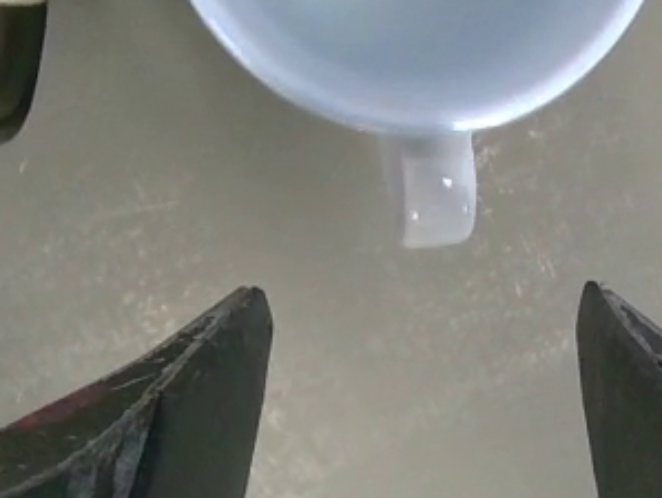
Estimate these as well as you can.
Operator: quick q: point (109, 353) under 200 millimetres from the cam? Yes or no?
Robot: no
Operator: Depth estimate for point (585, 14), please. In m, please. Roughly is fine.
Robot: 0.14 metres
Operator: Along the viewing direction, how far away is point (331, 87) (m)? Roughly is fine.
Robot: 0.14 metres
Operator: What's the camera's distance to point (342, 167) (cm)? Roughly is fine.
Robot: 24 centimetres
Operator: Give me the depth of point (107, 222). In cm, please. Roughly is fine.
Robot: 24 centimetres
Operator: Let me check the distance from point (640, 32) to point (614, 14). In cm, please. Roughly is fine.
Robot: 11 centimetres
